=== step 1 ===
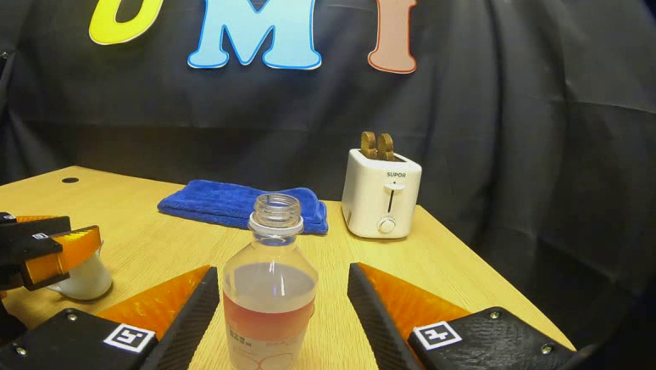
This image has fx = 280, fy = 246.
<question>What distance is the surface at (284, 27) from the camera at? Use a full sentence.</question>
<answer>Along the camera's viewing axis, the surface at (284, 27) is 0.55m out.</answer>
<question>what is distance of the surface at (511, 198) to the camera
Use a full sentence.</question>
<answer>From the lens, the surface at (511, 198) is about 0.59m away.</answer>
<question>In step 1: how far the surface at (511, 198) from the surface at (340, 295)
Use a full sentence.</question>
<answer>Going straight from the surface at (511, 198) to the surface at (340, 295) covers 0.55m.</answer>
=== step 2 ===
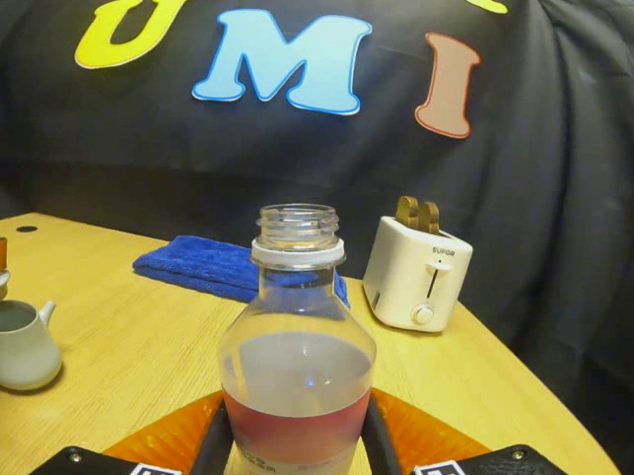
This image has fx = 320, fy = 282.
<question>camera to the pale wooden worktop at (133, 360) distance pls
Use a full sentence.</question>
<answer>Along the camera's viewing axis, the pale wooden worktop at (133, 360) is 0.24m out.</answer>
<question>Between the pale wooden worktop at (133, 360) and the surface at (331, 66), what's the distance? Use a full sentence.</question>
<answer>The surface at (331, 66) lies at a distance from the pale wooden worktop at (133, 360) of about 0.64m.</answer>
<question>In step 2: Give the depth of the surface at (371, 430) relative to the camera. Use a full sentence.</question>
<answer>From the look of it, the surface at (371, 430) is 0.10m from the camera.</answer>
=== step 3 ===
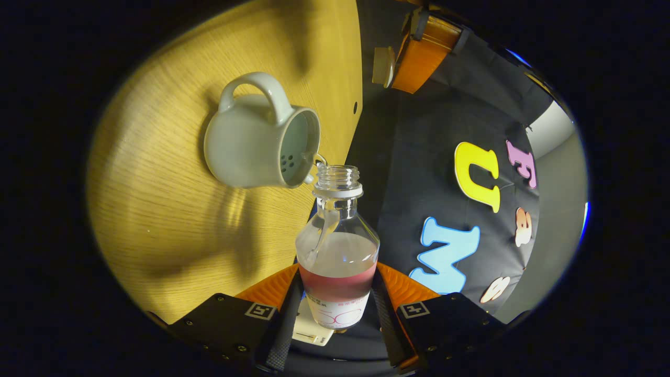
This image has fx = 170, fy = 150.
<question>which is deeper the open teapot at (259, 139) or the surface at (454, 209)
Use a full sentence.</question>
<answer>From the camera's viewpoint, the farther of the open teapot at (259, 139) and the surface at (454, 209) is the surface at (454, 209).</answer>
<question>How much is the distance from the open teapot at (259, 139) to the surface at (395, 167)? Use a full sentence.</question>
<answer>A straight line from the open teapot at (259, 139) to the surface at (395, 167) would be 0.58m long.</answer>
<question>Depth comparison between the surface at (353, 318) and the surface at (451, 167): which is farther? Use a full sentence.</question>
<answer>When the surface at (353, 318) and the surface at (451, 167) are compared by camera distance, the farther is the surface at (451, 167).</answer>
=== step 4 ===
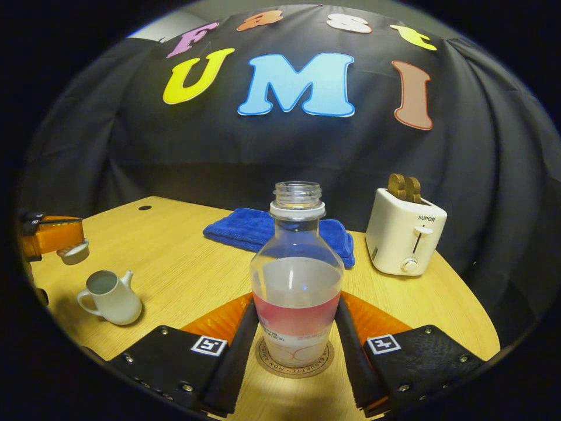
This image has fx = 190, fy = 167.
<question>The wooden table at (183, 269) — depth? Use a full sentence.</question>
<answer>In camera coordinates, the wooden table at (183, 269) has a depth of 0.29m.</answer>
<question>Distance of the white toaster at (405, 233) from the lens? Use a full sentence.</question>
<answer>In this image, the depth of the white toaster at (405, 233) is roughly 0.26m.</answer>
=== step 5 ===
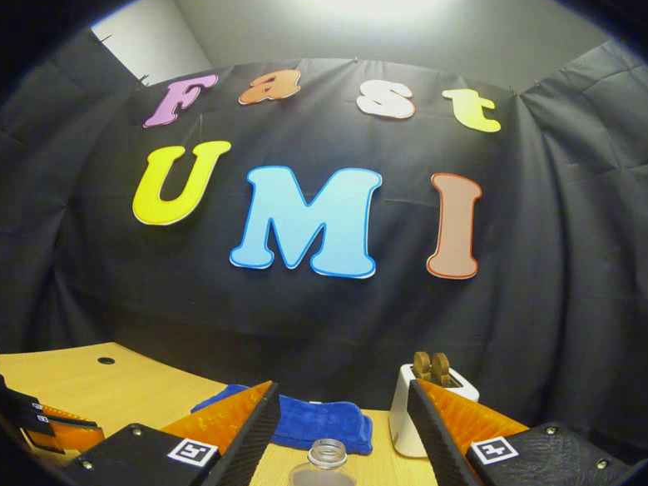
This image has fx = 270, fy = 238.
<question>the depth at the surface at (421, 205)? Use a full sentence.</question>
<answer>The camera depth at the surface at (421, 205) is 0.59m.</answer>
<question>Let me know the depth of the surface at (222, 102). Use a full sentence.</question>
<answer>The estimated depth of the surface at (222, 102) from the camera is 0.79m.</answer>
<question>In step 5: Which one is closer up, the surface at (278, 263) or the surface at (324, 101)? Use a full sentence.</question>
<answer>Between the surface at (278, 263) and the surface at (324, 101), the one that comes first in depth is the surface at (278, 263).</answer>
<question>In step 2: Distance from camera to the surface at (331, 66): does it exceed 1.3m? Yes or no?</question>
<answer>no</answer>
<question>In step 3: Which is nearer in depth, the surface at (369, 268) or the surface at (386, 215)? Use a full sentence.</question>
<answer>Depth-wise, of the surface at (369, 268) and the surface at (386, 215), the nearer is the surface at (369, 268).</answer>
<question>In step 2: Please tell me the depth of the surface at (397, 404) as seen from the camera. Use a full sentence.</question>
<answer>The photo places the surface at (397, 404) at a depth of 0.12m.</answer>
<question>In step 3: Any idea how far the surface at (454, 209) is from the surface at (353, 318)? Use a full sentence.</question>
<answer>The 3D distance between the surface at (454, 209) and the surface at (353, 318) comes to 0.56m.</answer>
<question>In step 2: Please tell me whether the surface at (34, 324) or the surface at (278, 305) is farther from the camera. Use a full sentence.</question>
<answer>Given the surface at (34, 324) and the surface at (278, 305), the farther one from the lens is the surface at (34, 324).</answer>
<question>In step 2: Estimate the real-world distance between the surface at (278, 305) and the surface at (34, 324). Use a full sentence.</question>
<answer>A string stretched from the surface at (278, 305) to the surface at (34, 324) would measure 0.21m.</answer>
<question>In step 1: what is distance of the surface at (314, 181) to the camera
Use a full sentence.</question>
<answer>The estimated depth of the surface at (314, 181) from the camera is 0.66m.</answer>
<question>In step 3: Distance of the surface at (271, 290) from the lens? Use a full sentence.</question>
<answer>The surface at (271, 290) lies at roughly 0.09m from the camera.</answer>
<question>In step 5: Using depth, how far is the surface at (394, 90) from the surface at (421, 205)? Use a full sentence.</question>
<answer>The surface at (421, 205) lies at a distance from the surface at (394, 90) of about 0.51m.</answer>
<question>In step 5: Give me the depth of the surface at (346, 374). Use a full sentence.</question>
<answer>Measured from the camera, the surface at (346, 374) is 0.51m away.</answer>
